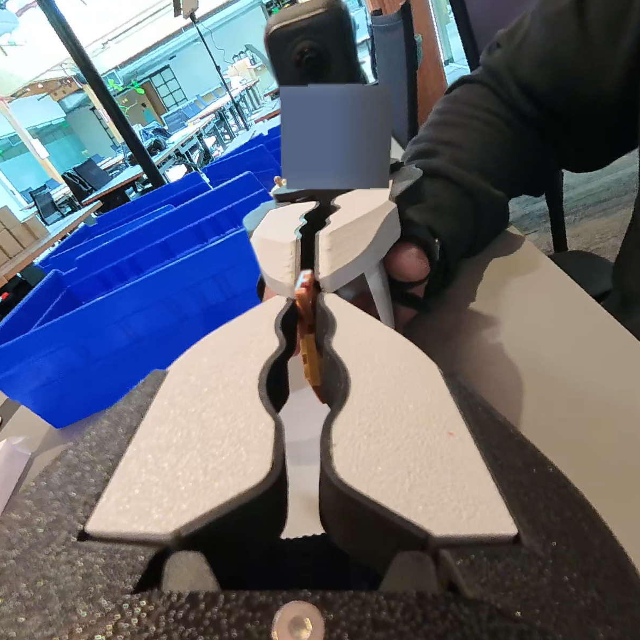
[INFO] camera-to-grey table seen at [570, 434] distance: 8 inches.
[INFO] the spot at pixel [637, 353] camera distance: 9 inches.
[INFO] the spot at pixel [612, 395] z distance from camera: 8 inches.
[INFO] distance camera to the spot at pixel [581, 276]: 18 inches.
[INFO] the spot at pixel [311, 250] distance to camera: 6 inches.
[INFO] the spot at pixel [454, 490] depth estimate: 3 inches.
